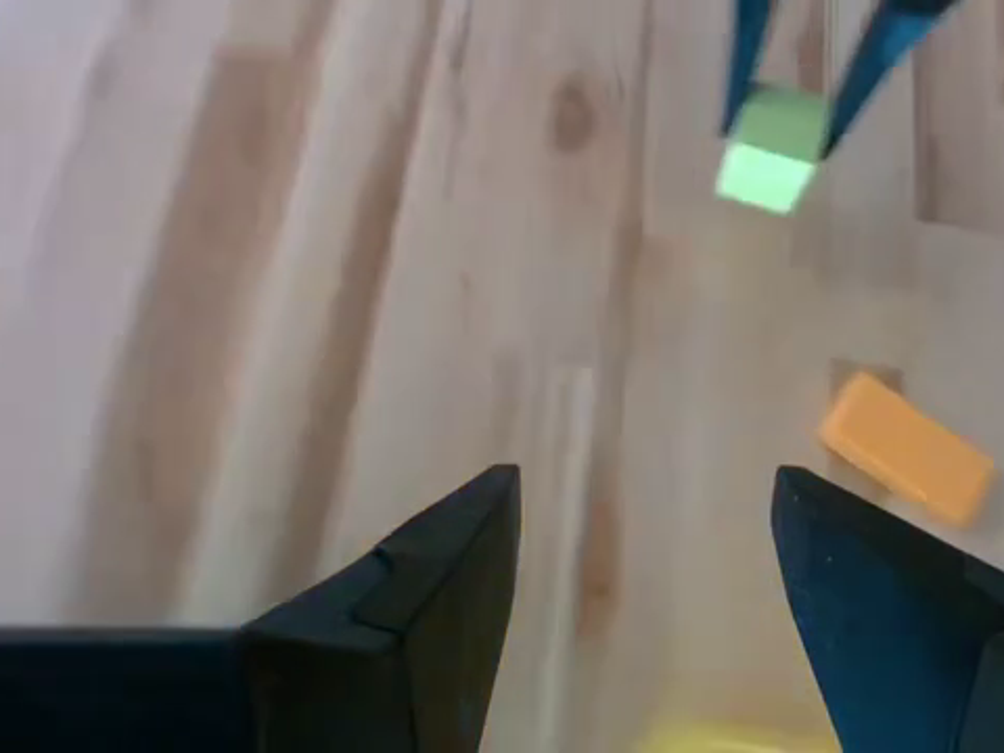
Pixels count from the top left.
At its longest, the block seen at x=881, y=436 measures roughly 3in.
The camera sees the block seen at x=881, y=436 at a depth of 10in.
